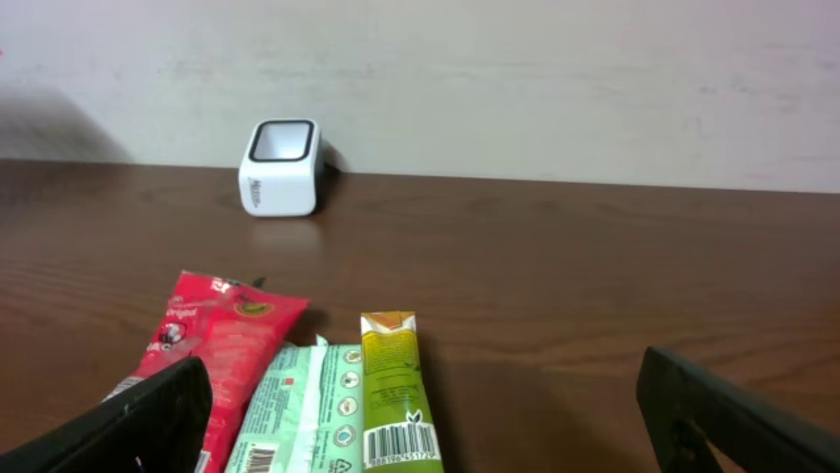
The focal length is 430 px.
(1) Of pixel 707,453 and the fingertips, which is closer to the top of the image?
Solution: the fingertips
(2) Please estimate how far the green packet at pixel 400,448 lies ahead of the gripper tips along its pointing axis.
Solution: 67 millimetres
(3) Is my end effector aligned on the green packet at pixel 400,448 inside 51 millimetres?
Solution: no
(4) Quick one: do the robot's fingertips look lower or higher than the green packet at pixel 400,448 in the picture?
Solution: higher
